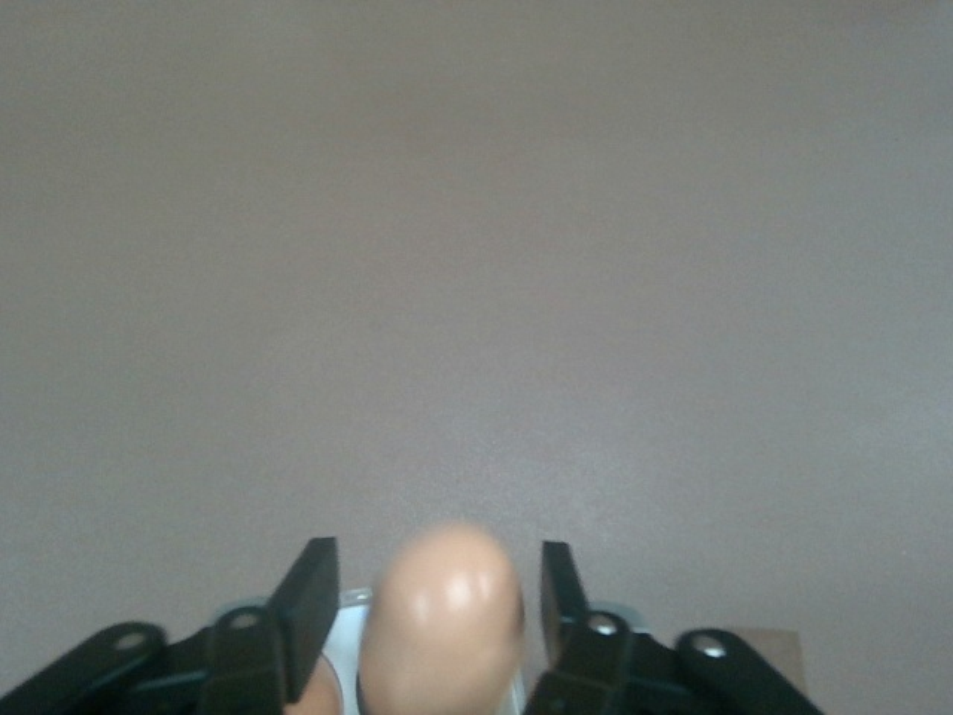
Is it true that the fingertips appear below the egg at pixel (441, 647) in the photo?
no

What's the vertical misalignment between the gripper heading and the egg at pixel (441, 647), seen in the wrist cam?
down: 0.5 centimeters

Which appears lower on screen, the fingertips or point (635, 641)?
point (635, 641)

